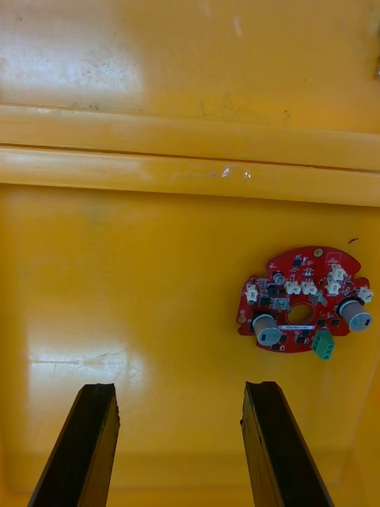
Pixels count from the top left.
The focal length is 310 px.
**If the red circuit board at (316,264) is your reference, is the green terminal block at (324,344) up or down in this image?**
Down

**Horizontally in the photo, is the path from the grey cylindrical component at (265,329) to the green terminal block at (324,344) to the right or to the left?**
Right

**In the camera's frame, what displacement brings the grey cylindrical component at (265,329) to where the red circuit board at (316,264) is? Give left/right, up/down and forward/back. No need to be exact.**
Right by 3 cm; up by 4 cm; forward by 0 cm

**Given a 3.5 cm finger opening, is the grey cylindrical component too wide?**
No

